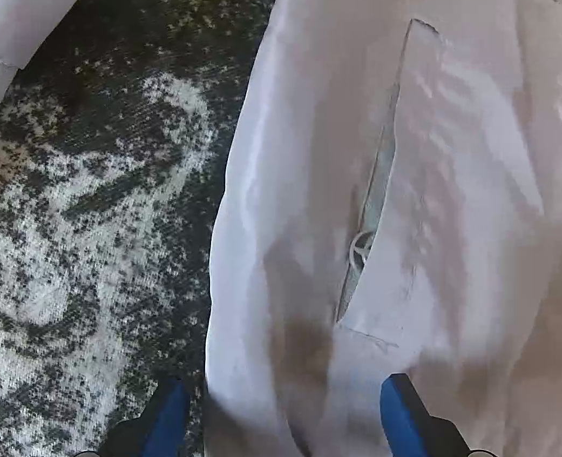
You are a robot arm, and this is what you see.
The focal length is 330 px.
Depth estimate for point column 469, row 45, please.
=> 18.2 cm
How much distance separates the camera from point column 399, row 167?
=> 14.6 cm
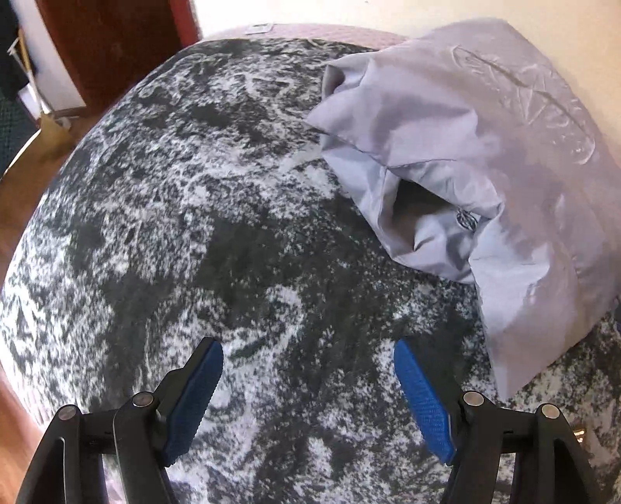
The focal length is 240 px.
Depth estimate for point column 370, row 473, please.
=> 13.6 cm
How much distance separates the camera from point column 243, row 230?
=> 21.1 cm
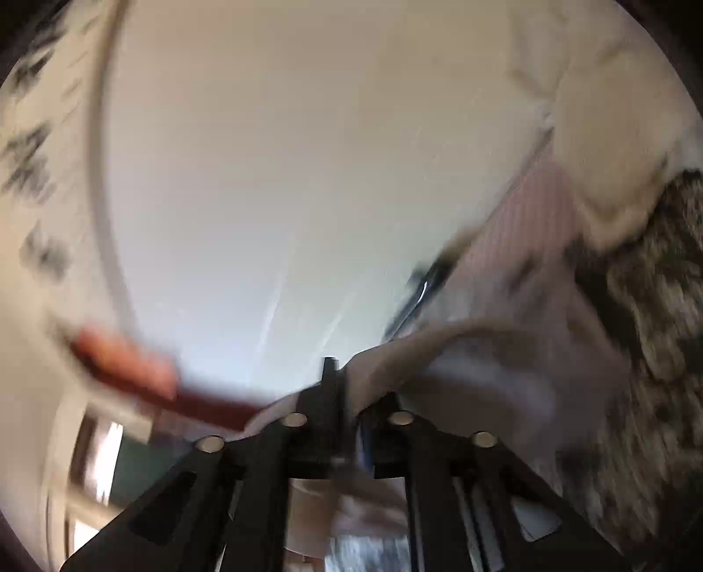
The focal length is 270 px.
Depth estimate for point column 395, row 440, please.
=> 7.4 cm
How much distance separates the camera from point column 435, row 79?
=> 32.3 cm
